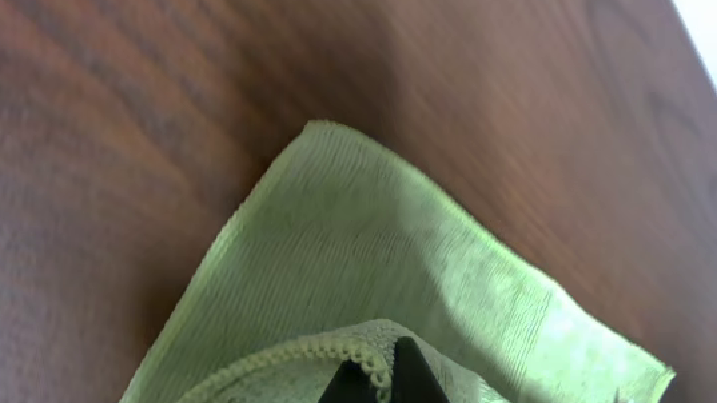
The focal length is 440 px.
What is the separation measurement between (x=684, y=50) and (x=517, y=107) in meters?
0.26

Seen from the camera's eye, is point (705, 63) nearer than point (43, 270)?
No

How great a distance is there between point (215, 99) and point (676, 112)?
375 mm

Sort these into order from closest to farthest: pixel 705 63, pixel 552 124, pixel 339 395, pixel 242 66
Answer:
pixel 339 395
pixel 242 66
pixel 552 124
pixel 705 63

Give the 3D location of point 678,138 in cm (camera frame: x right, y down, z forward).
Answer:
(26.9, -5.3, 34.8)

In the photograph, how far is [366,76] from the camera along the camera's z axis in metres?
0.18

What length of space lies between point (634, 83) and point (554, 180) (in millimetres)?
132

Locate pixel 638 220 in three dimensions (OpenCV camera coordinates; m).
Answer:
(0.202, 0.014, 0.300)

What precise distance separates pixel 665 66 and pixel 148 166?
0.39m

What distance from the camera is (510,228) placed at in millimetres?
221

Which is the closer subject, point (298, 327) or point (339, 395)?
point (339, 395)

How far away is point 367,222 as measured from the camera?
17.1 cm

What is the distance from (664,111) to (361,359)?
366mm

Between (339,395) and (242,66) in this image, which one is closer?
(339,395)

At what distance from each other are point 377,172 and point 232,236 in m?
0.06

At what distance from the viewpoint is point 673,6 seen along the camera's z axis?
35.5 centimetres

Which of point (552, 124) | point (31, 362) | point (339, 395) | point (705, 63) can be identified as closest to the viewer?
point (339, 395)

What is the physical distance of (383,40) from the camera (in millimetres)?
182

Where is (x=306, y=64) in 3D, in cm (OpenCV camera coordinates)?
(-1.9, -5.1, 16.2)

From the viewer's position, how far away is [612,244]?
279mm

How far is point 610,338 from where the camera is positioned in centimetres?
26.2

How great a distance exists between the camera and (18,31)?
0.384ft

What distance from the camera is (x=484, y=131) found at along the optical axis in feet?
0.70
